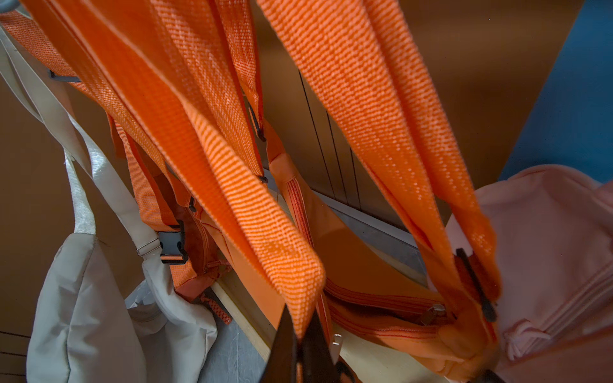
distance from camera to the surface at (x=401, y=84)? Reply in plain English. Looks like 6.3 cm.
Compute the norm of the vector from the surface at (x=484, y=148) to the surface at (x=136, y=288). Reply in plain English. Around 75.4 cm, point to point.
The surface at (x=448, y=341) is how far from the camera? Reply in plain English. 13.9 cm from the camera.
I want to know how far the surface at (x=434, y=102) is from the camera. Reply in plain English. 6.2 cm or so.
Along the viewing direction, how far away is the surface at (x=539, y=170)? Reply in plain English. Maybe 19.2 cm.
